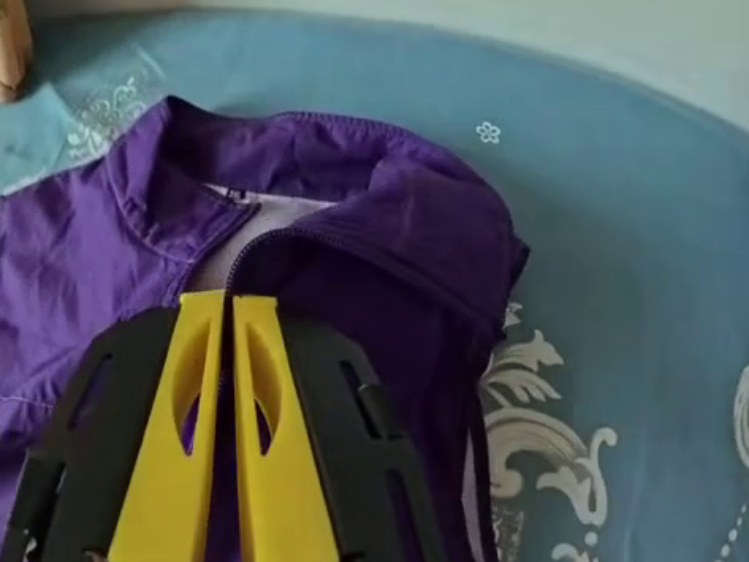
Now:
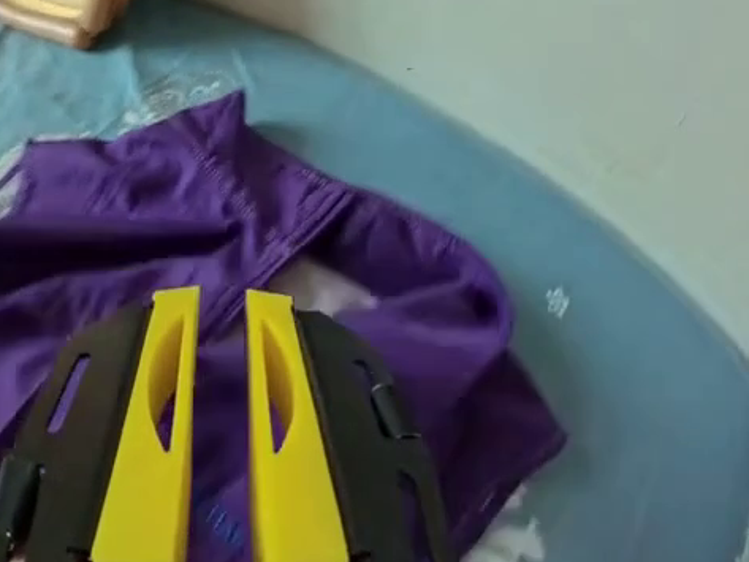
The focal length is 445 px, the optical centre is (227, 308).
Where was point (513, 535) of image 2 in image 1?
[523, 349]
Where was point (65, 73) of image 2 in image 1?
[7, 126]
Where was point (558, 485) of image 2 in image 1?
[550, 292]
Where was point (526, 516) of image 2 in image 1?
[528, 330]
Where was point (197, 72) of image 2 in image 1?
[111, 76]
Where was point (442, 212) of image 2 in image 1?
[357, 101]
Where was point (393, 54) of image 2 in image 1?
out of view
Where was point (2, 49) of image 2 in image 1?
out of view
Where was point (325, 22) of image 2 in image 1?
out of view
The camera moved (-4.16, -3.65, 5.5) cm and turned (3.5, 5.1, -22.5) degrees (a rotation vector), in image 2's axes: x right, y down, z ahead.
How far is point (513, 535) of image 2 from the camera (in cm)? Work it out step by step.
Same point in image 1: (523, 349)
Lens distortion: too large to triangulate
Depth by eye ≈ 27.1 cm
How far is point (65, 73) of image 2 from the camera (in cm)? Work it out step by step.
Same point in image 1: (7, 126)
Lens distortion: too large to triangulate
Depth by eye ≈ 49.7 cm
